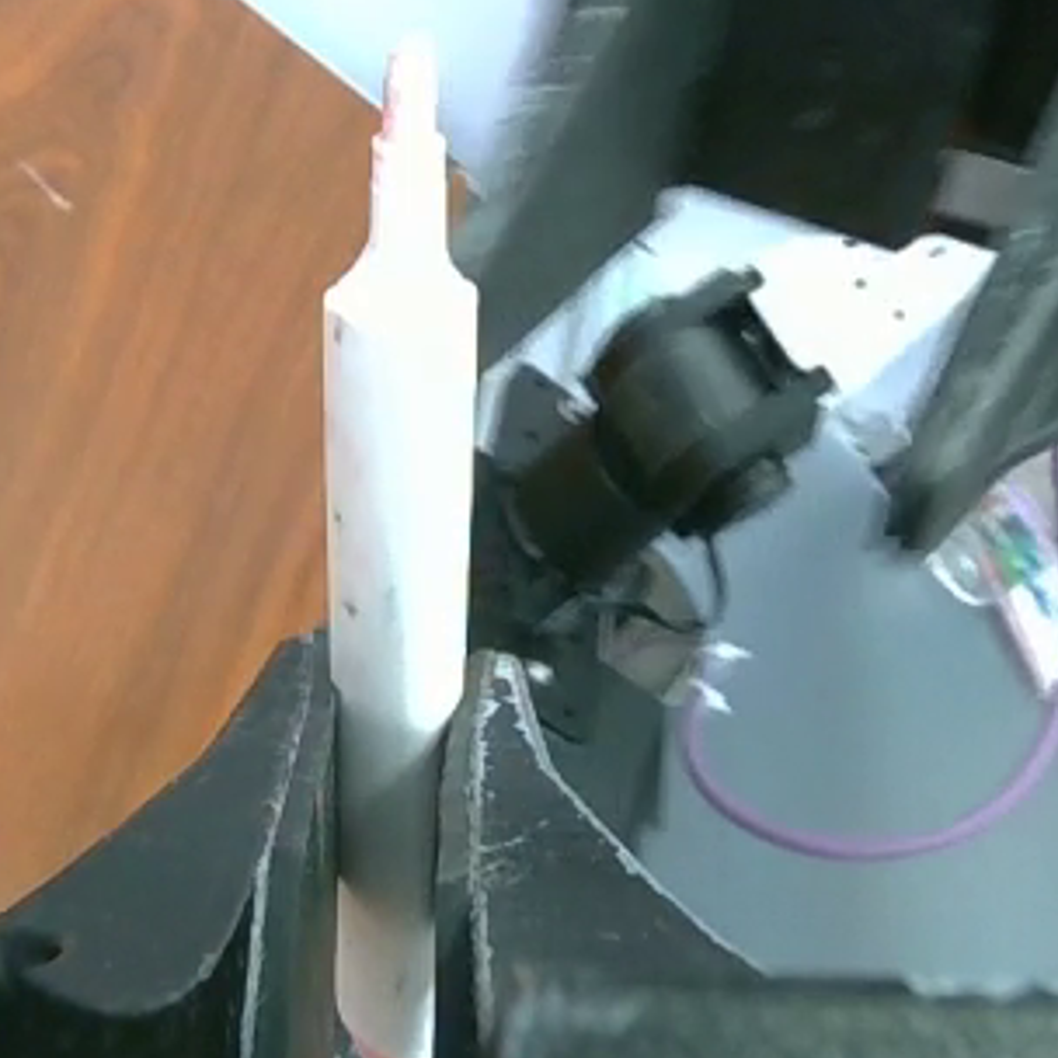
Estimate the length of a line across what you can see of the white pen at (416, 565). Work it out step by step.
Actual size ≈ 1.2 cm
Edge pixels: (328, 565), (468, 565)
Size in pixels = 468 − 328 = 140 px
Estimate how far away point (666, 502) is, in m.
0.531
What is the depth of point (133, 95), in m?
0.609
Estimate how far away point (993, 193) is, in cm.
20.1
